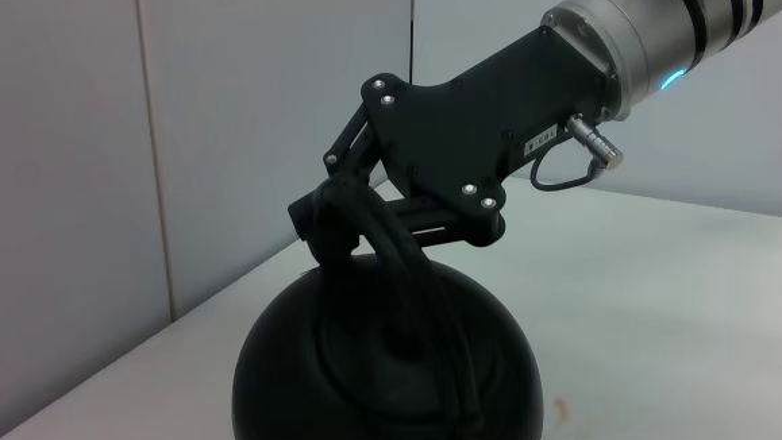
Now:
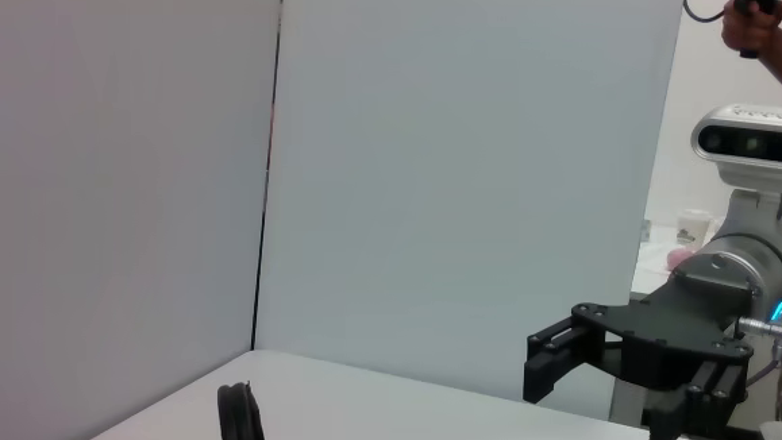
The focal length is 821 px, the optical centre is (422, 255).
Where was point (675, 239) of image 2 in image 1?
out of view
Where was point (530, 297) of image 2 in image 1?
[702, 92]
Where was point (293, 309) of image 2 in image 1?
hidden
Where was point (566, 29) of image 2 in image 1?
out of view
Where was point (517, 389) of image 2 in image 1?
[687, 191]
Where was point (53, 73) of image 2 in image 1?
out of view
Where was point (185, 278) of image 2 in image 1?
[344, 95]
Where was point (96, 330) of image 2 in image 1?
[271, 149]
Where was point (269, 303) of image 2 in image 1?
hidden
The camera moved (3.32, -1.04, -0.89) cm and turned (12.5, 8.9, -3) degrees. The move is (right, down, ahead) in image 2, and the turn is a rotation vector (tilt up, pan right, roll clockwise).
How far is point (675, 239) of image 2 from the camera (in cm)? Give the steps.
In image 1: out of view, so can't triangulate
Depth ≈ 235.5 cm
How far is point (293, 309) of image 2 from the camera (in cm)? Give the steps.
In image 1: hidden, so can't triangulate
Depth ≈ 91.4 cm
